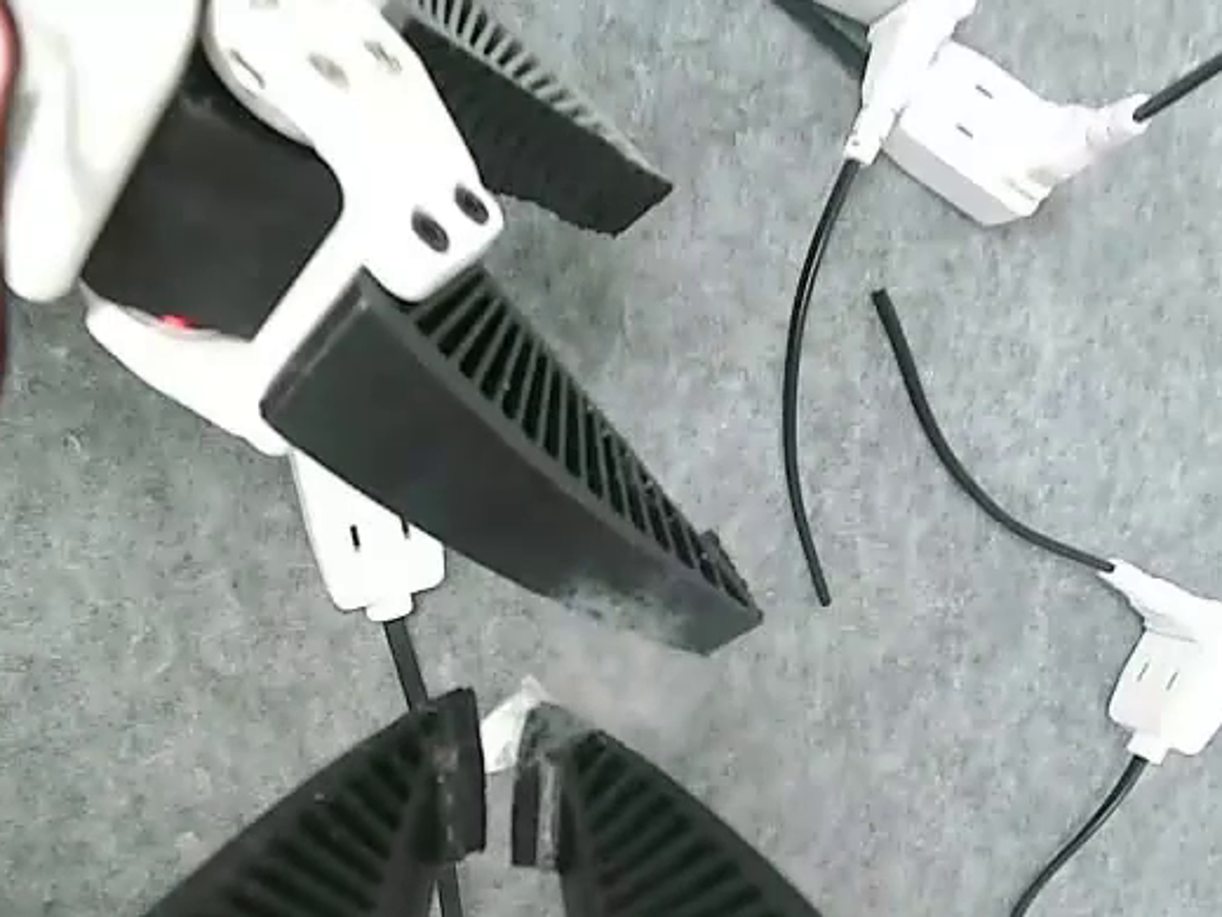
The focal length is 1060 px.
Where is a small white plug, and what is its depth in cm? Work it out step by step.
Pixel: (1199, 652)
Edge pixels: (1130, 752), (1190, 593)
Apparent span = √((1190 − 1130)² + (752 − 593)²) = 170 px
Real span ≈ 5.6 cm
Distance from the camera = focal length × real span / apparent span = 1060 × 5.6 / 170 = 34.9 cm
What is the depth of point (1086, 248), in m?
0.335
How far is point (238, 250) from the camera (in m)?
0.126
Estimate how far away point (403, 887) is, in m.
0.101
